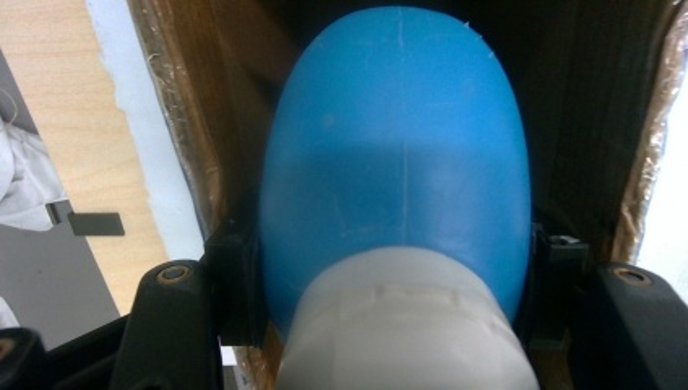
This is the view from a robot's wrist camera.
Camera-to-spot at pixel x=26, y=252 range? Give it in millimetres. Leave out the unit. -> 1063
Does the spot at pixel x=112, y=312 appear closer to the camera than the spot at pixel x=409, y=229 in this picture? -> No
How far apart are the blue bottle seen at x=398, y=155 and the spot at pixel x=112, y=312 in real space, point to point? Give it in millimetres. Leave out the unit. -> 1379
